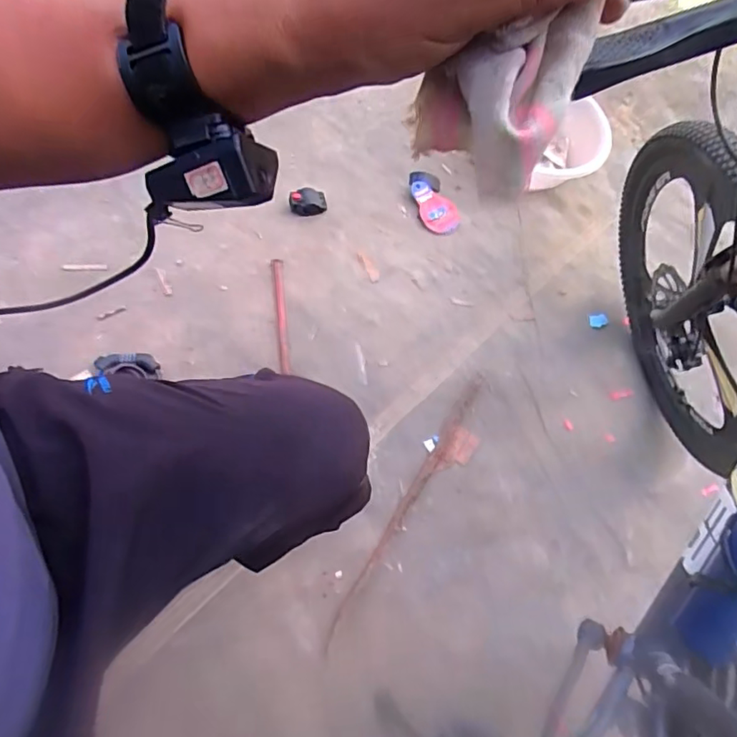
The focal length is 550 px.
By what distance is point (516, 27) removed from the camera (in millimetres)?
222

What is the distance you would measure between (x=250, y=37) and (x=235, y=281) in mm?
773

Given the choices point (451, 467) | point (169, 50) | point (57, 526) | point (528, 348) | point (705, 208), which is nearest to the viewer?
point (169, 50)

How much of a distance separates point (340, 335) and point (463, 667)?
0.57 meters

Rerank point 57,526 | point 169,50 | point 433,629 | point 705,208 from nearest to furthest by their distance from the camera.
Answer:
1. point 169,50
2. point 57,526
3. point 705,208
4. point 433,629

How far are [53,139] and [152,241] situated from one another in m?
0.10

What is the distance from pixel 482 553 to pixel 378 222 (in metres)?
0.66

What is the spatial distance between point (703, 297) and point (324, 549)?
624mm

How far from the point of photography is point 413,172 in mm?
1171

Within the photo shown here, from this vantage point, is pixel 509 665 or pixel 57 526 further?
pixel 509 665

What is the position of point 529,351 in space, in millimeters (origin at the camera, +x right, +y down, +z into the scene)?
(306, -32, 1047)

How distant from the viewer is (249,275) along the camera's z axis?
101.2 centimetres

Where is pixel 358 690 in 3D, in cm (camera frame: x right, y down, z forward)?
(-1.4, 44.8, 76.6)

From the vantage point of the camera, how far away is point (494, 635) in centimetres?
82.0

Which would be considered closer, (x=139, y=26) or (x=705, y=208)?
(x=139, y=26)

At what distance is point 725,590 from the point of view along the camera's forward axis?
0.47 metres

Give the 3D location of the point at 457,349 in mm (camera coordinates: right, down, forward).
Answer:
(164, -35, 1012)

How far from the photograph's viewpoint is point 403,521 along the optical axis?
2.882ft

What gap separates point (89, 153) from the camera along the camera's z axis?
29.4 centimetres

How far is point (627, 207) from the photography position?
38.55 inches

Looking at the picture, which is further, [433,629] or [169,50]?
[433,629]

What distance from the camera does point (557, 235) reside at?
1.17 m

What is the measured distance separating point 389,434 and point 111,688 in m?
0.53
